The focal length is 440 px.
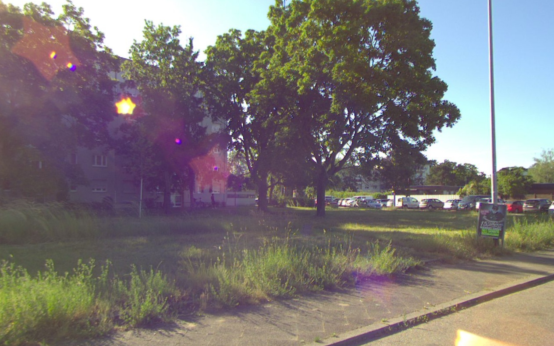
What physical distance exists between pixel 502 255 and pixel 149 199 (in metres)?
42.4

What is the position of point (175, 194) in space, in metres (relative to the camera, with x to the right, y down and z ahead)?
(-12.64, 2.56, 53.77)

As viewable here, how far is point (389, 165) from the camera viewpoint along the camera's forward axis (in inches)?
1128

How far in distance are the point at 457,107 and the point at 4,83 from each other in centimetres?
2434

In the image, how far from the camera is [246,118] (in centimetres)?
4308

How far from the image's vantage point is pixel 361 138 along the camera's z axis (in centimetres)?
2343

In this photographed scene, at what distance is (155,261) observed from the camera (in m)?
7.86

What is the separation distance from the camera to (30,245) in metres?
10.4

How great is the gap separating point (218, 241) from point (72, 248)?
3.57 meters

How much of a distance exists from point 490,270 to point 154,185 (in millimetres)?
43446

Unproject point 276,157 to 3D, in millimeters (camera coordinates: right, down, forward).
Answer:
(-51, -919, 27922)

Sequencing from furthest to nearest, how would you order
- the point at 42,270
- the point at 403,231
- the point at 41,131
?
the point at 41,131 > the point at 403,231 > the point at 42,270

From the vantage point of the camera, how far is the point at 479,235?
11707 millimetres

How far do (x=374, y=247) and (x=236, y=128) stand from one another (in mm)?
29619

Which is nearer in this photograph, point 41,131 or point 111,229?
point 111,229

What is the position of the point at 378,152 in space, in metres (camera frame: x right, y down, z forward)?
(6.52, -1.24, 28.62)

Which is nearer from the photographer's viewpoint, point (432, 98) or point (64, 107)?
point (432, 98)

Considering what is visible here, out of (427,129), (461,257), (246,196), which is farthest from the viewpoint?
(246,196)

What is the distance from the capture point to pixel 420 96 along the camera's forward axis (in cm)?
2766

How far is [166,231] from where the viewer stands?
547 inches

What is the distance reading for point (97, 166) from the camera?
150ft

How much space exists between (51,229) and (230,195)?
59389 millimetres

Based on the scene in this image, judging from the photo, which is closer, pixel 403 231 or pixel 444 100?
pixel 403 231
